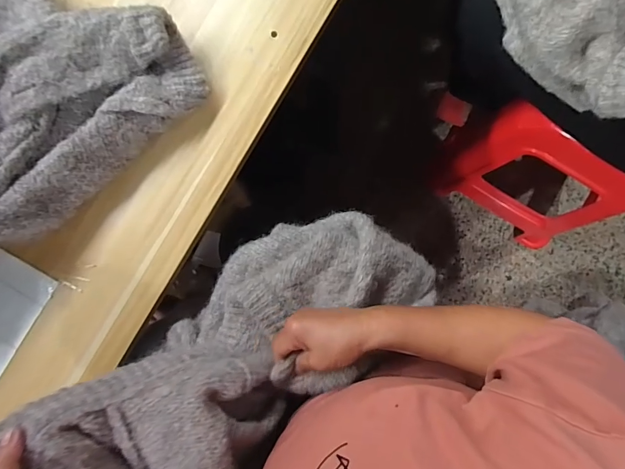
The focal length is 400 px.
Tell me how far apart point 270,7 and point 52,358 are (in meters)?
0.434

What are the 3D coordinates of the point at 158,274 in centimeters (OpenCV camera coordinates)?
(-15.8, 4.3, 43.8)

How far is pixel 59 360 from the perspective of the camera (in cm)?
43.8

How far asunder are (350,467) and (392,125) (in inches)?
38.70

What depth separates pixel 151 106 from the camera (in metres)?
0.403

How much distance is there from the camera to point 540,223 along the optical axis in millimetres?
949

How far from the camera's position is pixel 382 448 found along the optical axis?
0.263m

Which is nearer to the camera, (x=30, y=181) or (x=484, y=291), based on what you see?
(x=30, y=181)

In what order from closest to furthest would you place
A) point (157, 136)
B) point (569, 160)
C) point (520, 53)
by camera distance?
1. point (157, 136)
2. point (520, 53)
3. point (569, 160)

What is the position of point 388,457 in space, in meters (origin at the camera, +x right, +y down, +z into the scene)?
(0.051, 0.148, 0.254)

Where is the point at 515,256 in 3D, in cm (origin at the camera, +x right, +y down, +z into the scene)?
(58.6, 6.4, 108.7)

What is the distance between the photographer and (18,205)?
394 millimetres

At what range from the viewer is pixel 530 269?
3.549 ft

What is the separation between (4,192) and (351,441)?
36.8 cm

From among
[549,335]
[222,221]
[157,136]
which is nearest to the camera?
[549,335]

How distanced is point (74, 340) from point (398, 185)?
87.8 cm

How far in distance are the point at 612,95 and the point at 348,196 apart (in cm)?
72.3

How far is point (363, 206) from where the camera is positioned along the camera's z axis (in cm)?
111.6

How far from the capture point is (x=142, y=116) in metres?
0.411

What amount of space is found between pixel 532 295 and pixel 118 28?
111.4 centimetres

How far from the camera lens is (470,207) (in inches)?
43.11

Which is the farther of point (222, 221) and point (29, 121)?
point (222, 221)

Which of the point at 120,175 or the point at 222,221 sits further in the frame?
the point at 222,221
